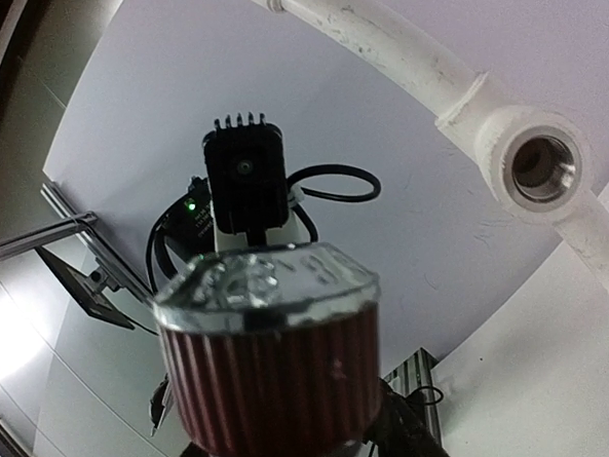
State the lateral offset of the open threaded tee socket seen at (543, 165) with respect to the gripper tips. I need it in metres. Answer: 0.078 metres to the right.
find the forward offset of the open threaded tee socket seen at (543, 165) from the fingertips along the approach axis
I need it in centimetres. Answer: 4.0 centimetres.
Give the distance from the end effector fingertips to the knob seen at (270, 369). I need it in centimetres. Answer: 4.8 centimetres.
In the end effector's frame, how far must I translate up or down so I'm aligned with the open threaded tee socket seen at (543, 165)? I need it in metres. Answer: 0.063 metres up.
